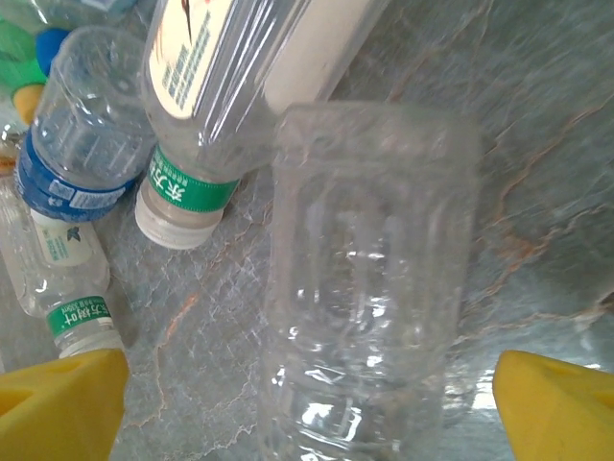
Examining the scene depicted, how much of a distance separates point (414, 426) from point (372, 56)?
0.484 ft

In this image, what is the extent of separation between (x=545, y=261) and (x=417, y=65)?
0.079 metres

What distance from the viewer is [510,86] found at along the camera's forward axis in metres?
0.116

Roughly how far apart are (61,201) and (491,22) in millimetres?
240

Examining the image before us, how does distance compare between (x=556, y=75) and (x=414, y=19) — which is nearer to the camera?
(x=556, y=75)

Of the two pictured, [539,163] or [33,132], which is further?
[33,132]

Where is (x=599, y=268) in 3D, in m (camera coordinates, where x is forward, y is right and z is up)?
(0.108, 0.084, -0.012)

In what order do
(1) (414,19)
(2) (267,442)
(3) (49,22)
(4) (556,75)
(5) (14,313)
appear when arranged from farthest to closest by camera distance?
(5) (14,313) → (3) (49,22) → (2) (267,442) → (1) (414,19) → (4) (556,75)

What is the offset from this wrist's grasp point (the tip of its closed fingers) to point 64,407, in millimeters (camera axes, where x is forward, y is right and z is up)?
(-23, -47, 1)

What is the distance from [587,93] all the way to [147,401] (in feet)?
1.091

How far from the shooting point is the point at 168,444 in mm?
282

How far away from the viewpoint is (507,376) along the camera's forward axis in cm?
8.8

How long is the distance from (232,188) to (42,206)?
0.143 m

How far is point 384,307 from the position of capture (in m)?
0.142

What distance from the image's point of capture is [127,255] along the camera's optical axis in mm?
286

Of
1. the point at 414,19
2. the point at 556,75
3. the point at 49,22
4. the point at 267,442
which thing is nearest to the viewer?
the point at 556,75

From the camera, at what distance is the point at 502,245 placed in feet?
0.405

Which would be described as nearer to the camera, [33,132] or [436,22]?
[436,22]

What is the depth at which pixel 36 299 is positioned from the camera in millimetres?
269

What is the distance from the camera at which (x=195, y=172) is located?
0.504 ft

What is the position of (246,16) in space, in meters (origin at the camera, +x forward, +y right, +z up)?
(0.104, -0.018, 0.059)

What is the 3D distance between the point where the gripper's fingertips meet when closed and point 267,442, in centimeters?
14.3

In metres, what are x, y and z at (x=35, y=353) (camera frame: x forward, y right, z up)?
(0.473, -0.351, -0.161)

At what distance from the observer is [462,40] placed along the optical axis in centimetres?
12.4

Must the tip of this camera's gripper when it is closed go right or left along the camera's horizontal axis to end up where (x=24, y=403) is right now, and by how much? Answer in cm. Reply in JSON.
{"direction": "left", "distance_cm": 5.1}

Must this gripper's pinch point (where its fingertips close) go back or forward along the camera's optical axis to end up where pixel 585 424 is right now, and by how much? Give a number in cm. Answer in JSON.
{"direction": "back", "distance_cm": 2.9}

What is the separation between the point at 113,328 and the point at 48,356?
234 millimetres
